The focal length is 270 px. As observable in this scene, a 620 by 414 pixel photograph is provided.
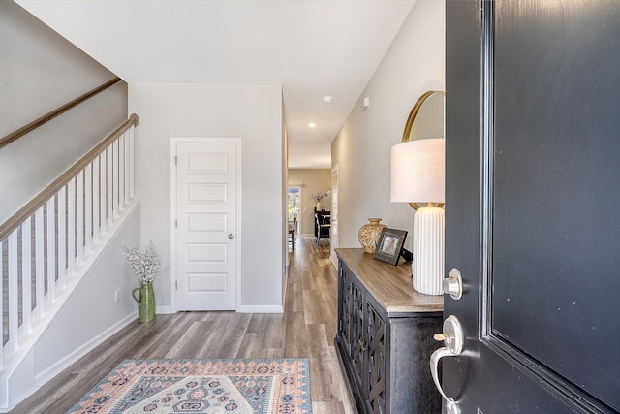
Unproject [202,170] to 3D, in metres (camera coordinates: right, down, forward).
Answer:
(-1.26, -0.43, 3.17)

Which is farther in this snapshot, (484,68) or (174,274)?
(174,274)

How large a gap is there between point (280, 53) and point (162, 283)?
110 inches

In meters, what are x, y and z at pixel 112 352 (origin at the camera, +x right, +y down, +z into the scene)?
(-1.67, 1.23, 2.29)

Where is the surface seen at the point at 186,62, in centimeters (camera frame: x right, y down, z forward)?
(-123, -144, 269)

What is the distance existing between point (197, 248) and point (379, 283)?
99.4 inches

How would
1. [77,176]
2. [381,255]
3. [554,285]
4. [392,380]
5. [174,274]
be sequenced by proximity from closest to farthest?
[554,285] → [392,380] → [381,255] → [77,176] → [174,274]

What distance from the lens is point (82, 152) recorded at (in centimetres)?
306

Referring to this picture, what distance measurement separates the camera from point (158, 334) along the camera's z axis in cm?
262

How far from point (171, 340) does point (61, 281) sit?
101 cm

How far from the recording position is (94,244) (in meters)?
2.49

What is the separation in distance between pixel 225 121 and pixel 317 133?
2603 millimetres

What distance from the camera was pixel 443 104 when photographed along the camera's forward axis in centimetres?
150

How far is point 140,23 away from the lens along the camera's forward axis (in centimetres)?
212

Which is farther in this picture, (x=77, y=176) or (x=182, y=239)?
(x=182, y=239)

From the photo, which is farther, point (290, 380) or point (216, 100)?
point (216, 100)

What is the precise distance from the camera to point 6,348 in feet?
5.60

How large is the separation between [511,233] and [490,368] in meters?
0.26

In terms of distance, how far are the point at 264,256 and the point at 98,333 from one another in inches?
65.7

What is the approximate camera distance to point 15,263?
68.9 inches

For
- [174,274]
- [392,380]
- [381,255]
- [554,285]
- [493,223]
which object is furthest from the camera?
[174,274]

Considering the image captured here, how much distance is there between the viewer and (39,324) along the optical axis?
1.90 m

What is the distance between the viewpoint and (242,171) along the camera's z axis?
319 centimetres
